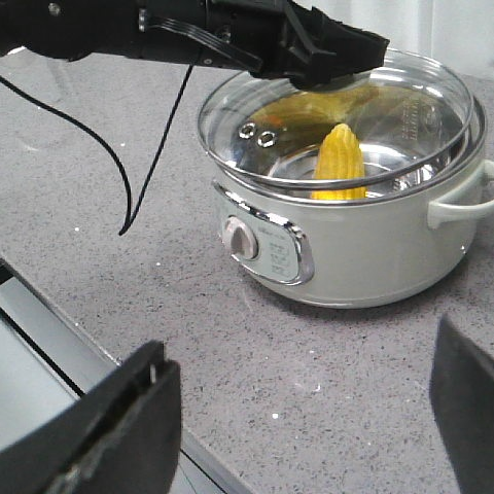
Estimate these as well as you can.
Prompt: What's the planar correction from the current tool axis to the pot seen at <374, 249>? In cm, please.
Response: 5.7 cm right, then 7.4 cm down.

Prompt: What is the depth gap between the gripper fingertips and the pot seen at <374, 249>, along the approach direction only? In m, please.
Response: 0.257 m.

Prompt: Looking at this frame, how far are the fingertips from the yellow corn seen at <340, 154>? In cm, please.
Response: 38.0 cm.

